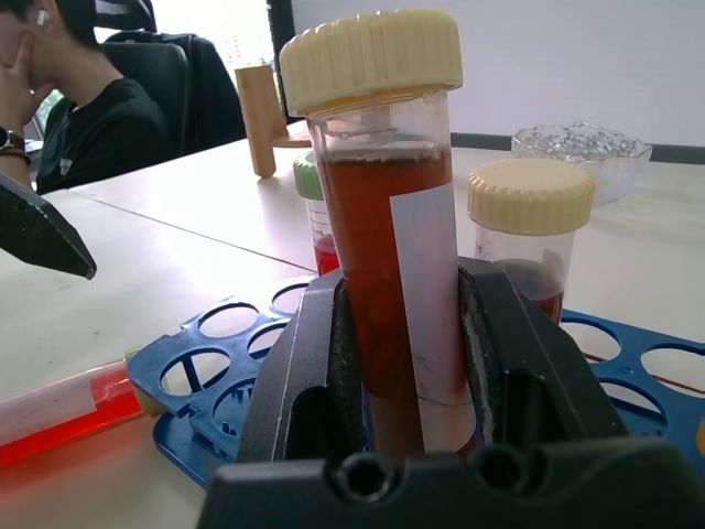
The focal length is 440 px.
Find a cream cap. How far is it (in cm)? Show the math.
Position in the image: (520, 197)
Opposite edges: (468, 197), (592, 197)
Size in the image = 592 - 468 = 124 px
Physical size ≈ 3.3 cm
Depth = focal length * physical size / size in the image = 440 * 3.3 / 124 = 11.7 cm
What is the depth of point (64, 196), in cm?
53.7
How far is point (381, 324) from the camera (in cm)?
8.3
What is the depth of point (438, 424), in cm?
9.2
